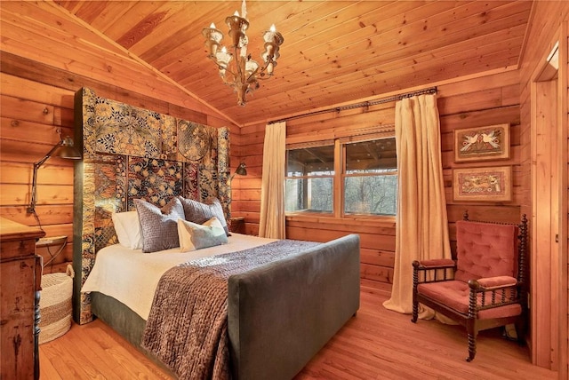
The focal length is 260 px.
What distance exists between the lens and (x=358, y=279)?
254 centimetres

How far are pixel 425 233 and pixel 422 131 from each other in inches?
41.8

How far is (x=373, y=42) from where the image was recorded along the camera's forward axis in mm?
2359

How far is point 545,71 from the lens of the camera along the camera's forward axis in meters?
1.73

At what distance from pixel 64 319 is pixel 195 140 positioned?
89.1 inches

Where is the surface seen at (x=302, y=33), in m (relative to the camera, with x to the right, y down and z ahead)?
(0.17, -1.42, 2.37)

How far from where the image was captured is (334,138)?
3508mm

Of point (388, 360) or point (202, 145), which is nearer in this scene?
point (388, 360)

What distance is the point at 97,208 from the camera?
254 centimetres

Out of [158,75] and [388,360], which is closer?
[388,360]

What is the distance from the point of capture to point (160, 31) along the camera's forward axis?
8.25 ft

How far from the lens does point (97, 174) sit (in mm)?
2561

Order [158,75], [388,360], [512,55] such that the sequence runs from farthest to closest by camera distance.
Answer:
[158,75], [512,55], [388,360]

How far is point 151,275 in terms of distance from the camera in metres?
1.84

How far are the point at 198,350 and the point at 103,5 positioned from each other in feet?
9.61

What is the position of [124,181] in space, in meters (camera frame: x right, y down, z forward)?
(-1.71, -0.09, 2.78)

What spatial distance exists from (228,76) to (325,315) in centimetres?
273

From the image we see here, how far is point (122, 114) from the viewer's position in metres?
2.75

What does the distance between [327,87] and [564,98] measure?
2.18 metres

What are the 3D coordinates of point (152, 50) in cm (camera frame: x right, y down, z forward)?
(-142, -151, 281)

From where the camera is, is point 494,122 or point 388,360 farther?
point 494,122

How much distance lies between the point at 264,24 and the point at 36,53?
2.07 m

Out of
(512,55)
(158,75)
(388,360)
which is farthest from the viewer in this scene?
(158,75)
